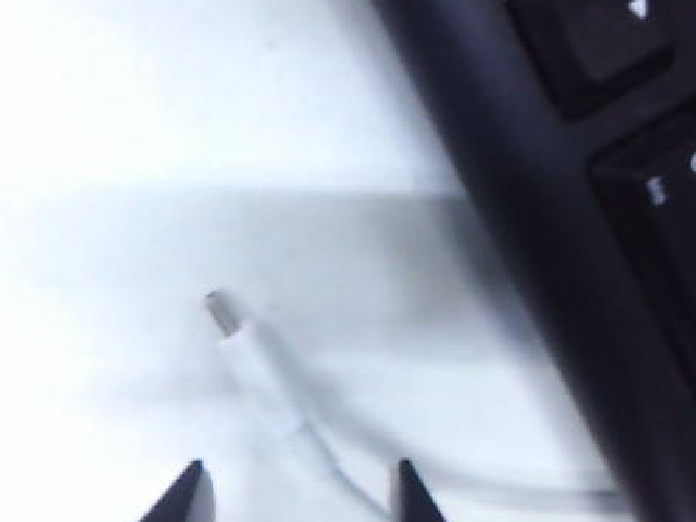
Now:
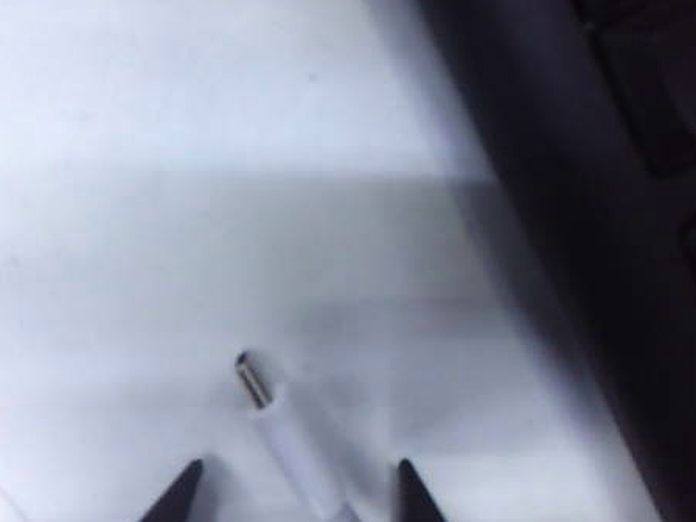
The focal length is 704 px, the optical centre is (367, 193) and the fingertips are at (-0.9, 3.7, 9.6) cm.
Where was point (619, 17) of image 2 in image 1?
out of view
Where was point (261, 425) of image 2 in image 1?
[227, 350]
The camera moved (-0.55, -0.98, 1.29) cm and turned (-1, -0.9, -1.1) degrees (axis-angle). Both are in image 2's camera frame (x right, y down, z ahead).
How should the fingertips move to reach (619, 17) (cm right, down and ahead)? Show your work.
In image 1: out of view, so can't triangulate
Depth ≈ 8.3 cm
Right of the camera = (x - centre x) × depth / focal length = (619 - 367) × 8.3 / 704 = 3.0 cm
Down from the camera = (y - centre y) × depth / focal length = (17 - 193) × 8.3 / 704 = -2.1 cm
From the fingertips = (right, down, depth) - fingertips = (3.0, -2.1, 8.3) - (-0.9, 3.7, 9.6) = (3.9, -5.8, -1.3) cm
If I closed now, would that point be between the fingertips? no
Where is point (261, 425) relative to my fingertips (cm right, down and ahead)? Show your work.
In image 1: (227, 350)
Lens distortion: small
Without the rotation = (227, 350) rotated by (1, 0.9, 1.1) degrees = (236, 334)
Shift in y = 334 - 425 = -91 px
Pixels from centre = 334 - 193 = 141 px
Depth = (focal length × move down - pixels from centre × move ahead) / shift = (704 × (-0.98) - 141 × 1.29) / (-91) = (-689.92 - 181.89) / (-91) = -871.81 / (-91) = 9.6 cm
Right of the camera = (x - centre x) × depth / focal length = (261 - 367) × 9.6 / 704 = -1.4 cm
Down from the camera = (y - centre y) × depth / focal length = (425 - 193) × 9.6 / 704 = 3.2 cm
From the fingertips = (right, down, depth) - fingertips = (-1.4, 3.2, 9.6) - (-0.9, 3.7, 9.6) = (-0.5, -0.5, 0.0) cm
If I closed now, would that point be between the fingertips? yes
